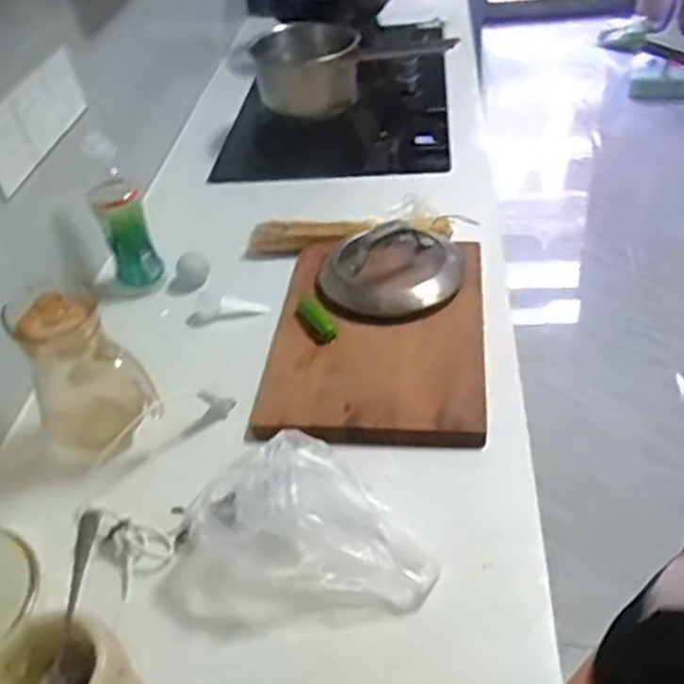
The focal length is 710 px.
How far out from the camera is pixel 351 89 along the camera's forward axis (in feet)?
4.15

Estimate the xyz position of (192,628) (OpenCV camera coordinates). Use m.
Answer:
(-0.134, 0.258, 0.634)

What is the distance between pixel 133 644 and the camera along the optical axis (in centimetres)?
62.8

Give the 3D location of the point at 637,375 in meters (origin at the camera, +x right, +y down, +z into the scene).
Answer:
(0.866, 0.098, 2.071)

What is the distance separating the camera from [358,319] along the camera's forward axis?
885 mm

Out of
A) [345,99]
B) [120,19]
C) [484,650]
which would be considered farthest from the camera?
[120,19]

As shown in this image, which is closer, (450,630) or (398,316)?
(450,630)

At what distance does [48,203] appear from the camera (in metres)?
0.95

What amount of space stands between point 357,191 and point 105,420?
633mm

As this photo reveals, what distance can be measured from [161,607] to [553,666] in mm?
345

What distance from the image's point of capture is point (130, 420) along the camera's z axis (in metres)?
0.83

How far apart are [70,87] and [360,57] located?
49.6 centimetres

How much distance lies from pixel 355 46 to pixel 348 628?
1.00m

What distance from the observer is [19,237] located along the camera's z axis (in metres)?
0.91

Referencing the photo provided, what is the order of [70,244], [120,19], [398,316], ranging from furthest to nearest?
[120,19], [70,244], [398,316]

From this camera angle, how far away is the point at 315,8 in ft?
5.28

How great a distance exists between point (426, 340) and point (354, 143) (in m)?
0.74

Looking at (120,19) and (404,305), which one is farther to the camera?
(120,19)

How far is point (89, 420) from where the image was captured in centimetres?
81.3

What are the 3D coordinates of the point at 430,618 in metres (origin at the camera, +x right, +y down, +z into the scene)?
(0.076, 0.237, 0.606)

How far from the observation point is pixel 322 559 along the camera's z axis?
62.0 centimetres

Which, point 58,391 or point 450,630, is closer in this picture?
point 450,630

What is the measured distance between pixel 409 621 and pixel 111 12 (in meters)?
1.48
